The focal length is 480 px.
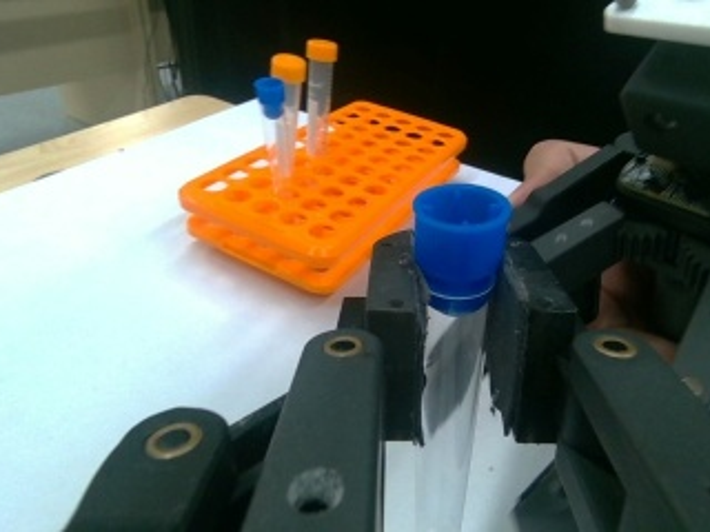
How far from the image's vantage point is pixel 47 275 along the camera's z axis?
32.4 cm

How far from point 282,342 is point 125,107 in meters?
1.830

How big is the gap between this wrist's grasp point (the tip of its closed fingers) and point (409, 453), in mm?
153

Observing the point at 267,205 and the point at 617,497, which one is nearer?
the point at 617,497

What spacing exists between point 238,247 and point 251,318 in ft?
0.172

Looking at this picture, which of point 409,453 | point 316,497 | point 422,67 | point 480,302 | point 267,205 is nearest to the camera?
point 316,497

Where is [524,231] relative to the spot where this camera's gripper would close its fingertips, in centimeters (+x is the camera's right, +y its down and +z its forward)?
(3.7, -1.8, 4.8)

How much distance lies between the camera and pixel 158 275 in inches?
13.04

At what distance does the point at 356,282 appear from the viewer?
34.0 centimetres

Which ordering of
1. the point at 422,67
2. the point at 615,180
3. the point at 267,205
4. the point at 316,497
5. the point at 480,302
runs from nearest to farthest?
the point at 316,497
the point at 480,302
the point at 615,180
the point at 267,205
the point at 422,67

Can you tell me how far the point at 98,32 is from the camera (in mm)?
1548

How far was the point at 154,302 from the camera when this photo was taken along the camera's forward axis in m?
0.311

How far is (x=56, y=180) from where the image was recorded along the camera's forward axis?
417 mm

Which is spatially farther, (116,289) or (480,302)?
(116,289)

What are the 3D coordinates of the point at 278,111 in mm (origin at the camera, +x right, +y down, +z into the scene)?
(-44, -90, 285)

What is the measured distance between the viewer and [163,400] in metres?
0.255

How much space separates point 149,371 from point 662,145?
0.850 ft

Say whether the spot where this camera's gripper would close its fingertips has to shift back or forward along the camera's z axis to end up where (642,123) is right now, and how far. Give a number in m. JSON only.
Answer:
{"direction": "forward", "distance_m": 0.024}

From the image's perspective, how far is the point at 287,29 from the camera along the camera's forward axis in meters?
1.312

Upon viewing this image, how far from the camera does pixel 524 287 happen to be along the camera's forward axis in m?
0.082

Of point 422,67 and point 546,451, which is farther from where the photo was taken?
point 422,67

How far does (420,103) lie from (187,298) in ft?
3.090

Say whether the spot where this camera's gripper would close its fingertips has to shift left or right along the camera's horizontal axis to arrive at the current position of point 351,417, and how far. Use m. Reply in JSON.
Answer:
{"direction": "left", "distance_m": 0.021}

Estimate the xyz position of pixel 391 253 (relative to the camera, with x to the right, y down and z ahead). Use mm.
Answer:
(8, -3, 102)

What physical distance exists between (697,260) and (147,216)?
0.364 meters

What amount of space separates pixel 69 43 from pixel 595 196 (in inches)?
68.89

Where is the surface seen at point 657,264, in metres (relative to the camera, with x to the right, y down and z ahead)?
(0.094, 0.000, 0.141)
